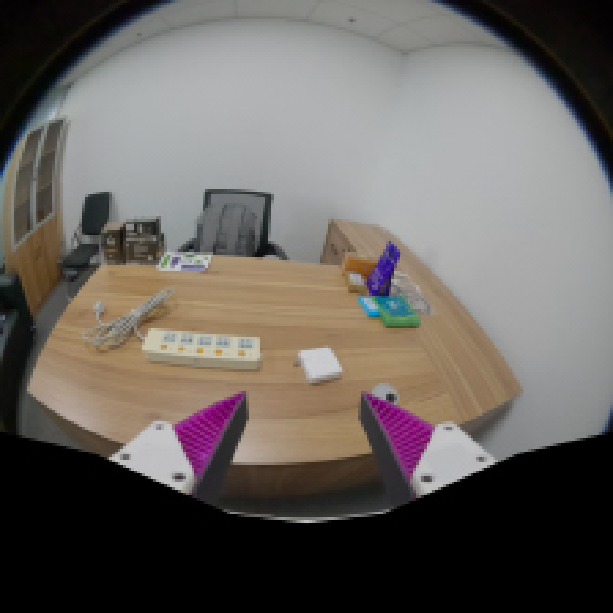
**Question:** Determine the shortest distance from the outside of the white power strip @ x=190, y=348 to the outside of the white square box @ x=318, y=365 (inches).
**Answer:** 3.5 in

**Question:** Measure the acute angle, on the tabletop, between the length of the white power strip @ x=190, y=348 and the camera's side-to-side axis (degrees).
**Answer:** 9°

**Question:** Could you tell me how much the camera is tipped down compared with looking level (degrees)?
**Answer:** 36°

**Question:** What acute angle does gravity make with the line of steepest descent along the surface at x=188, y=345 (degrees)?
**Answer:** 88°

